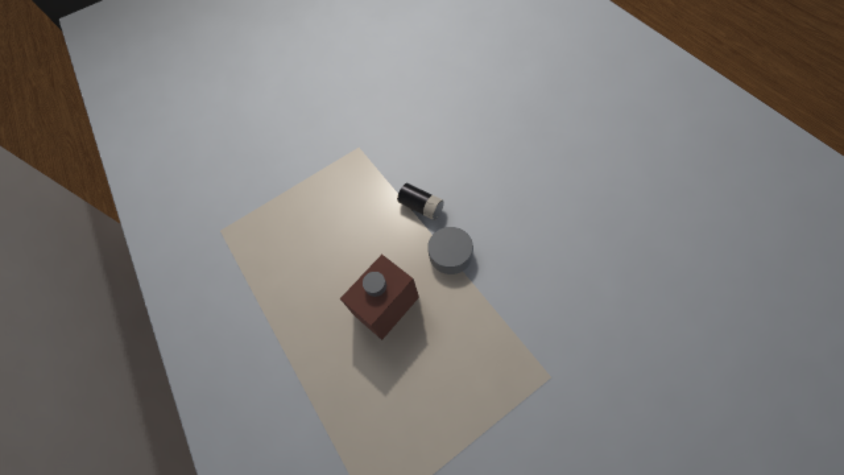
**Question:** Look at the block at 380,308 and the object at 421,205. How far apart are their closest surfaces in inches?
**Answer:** approximately 3.1 inches

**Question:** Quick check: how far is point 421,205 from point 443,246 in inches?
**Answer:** approximately 2.3 inches

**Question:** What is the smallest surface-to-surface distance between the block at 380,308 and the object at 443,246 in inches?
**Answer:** approximately 1.4 inches

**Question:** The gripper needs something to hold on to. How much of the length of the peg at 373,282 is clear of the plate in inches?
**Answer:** approximately 0.4 inches

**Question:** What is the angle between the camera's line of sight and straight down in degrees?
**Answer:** approximately 28 degrees

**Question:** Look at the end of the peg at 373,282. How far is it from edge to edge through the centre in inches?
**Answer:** approximately 0.8 inches

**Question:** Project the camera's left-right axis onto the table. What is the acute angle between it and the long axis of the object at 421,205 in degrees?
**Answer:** approximately 32 degrees

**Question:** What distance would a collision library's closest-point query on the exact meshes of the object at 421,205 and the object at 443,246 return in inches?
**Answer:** approximately 0.8 inches

